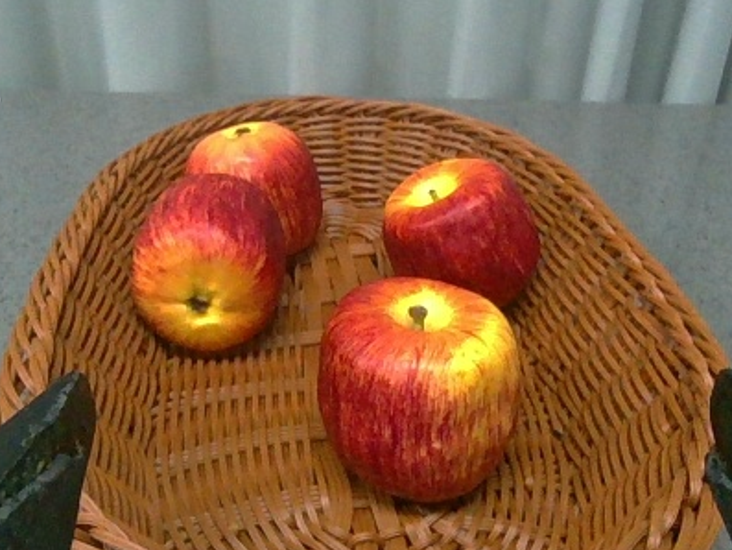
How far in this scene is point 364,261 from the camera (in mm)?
394

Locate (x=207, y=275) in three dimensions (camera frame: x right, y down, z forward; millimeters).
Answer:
(-64, 0, 293)

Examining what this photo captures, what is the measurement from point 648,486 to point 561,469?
4.9 cm

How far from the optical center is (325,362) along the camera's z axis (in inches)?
9.84

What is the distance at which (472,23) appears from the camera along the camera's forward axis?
24.32 inches

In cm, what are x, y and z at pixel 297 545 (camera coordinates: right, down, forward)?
(-2.3, 8.8, 24.4)

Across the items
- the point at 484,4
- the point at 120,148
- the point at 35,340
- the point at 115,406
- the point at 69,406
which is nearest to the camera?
the point at 69,406

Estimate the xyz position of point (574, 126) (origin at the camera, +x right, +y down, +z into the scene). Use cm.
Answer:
(17.1, -12.3, 60.9)

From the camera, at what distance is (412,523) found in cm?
25.2

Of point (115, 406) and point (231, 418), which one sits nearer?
point (115, 406)

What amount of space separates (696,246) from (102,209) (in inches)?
13.30

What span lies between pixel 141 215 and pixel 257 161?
64 millimetres

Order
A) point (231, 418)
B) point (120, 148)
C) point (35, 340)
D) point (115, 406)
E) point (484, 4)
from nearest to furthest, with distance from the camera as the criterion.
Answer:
point (35, 340)
point (115, 406)
point (231, 418)
point (120, 148)
point (484, 4)

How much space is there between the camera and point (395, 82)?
0.675m

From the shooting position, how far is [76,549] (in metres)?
0.174

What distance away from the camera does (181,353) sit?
319 mm

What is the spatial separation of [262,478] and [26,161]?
35.1cm

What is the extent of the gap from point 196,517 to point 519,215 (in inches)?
7.04

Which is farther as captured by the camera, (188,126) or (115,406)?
(188,126)

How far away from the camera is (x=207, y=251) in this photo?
0.945 ft

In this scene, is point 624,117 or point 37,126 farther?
point 624,117

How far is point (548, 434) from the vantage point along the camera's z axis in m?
0.291

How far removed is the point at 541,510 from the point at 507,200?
0.418ft
